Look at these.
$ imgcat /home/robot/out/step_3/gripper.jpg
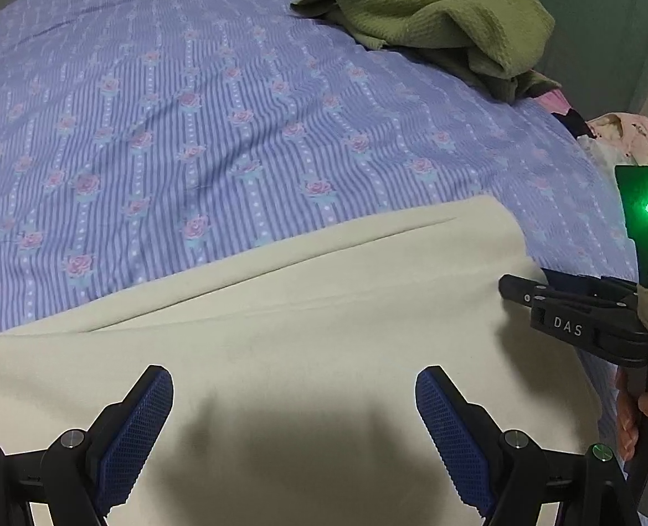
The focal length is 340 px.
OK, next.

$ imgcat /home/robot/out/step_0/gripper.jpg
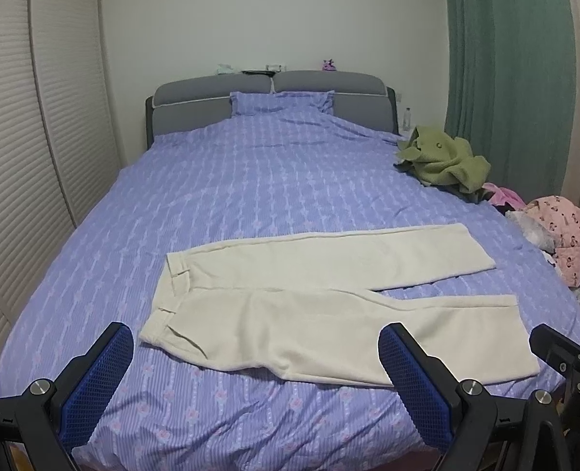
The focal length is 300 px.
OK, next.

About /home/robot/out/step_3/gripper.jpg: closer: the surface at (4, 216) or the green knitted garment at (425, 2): The surface at (4, 216).
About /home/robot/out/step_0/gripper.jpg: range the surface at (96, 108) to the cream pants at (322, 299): 2.269 m.
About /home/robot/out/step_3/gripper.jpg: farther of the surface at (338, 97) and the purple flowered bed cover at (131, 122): The surface at (338, 97).
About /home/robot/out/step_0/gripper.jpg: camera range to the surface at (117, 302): 0.630 m.
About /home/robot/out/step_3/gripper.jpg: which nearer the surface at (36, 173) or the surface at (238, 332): The surface at (238, 332).
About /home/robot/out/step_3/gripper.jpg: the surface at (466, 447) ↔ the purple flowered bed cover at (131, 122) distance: 0.371 m.
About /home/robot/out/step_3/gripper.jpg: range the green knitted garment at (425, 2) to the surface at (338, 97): 0.257 m.
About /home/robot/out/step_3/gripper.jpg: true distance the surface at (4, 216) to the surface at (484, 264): 0.429 m.
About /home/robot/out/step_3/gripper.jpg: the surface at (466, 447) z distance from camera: 0.073 m.
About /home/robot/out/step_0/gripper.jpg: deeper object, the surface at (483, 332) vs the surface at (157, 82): The surface at (157, 82).
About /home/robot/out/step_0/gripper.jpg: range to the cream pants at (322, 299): 0.639 m.
